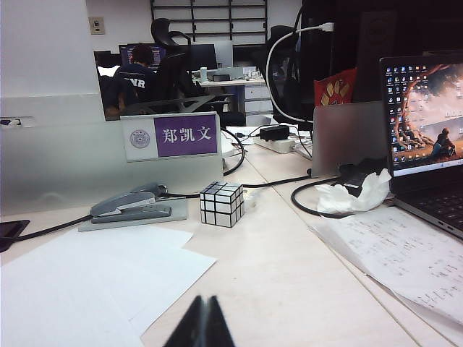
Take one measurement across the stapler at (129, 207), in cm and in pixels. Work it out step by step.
Actual size ≈ 4.9 cm
Edges: (128, 192), (131, 220)
Apparent size = sqrt((131 - 128)^2 + (220 - 192)^2) = 28 px
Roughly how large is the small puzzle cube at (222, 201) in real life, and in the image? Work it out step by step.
Actual size ≈ 7.5 cm
Edges: (222, 182), (222, 225)
Apparent size = 225 - 182 = 43 px
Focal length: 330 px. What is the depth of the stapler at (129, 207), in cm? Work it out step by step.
Distance from the camera = focal length * actual size / apparent size = 330 * 4.9 / 28 = 57.8 cm
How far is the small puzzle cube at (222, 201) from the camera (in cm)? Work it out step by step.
Distance from the camera = focal length * actual size / apparent size = 330 * 7.5 / 43 = 57.6 cm
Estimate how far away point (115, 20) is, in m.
5.847
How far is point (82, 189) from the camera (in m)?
0.649
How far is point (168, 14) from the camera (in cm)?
599.5
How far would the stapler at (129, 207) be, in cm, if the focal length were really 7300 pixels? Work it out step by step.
Distance from the camera = focal length * actual size / apparent size = 7300 * 4.9 / 28 = 1277.5 cm
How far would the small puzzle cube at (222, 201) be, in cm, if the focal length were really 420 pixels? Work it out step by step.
Distance from the camera = focal length * actual size / apparent size = 420 * 7.5 / 43 = 73.3 cm
